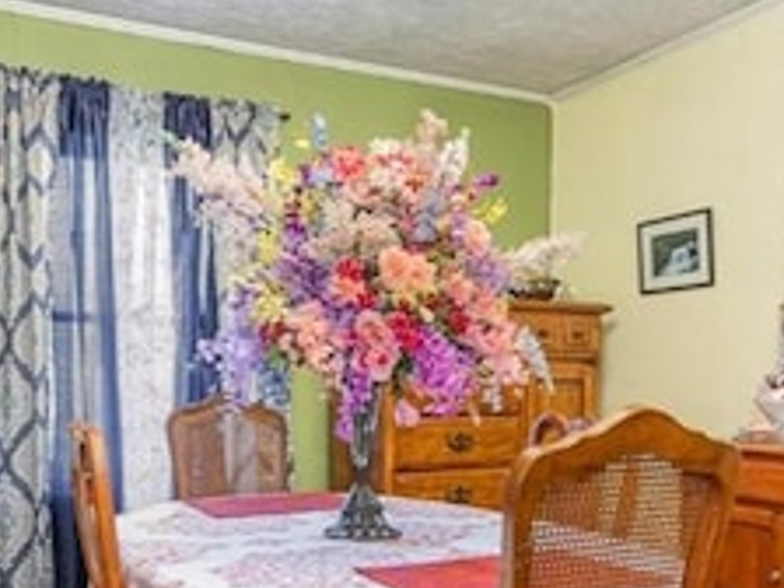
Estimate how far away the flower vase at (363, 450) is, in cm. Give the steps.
Endpoints: (376, 389), (394, 540)
Actual span ~ 34.3 cm
Span in the image = sqrt((394 - 376)**2 + (540 - 389)**2) = 152 px
Focal length ~ 890 px
Depth = focal length * actual span / span in the image = 890 * 34.3 / 152 = 200.8 cm
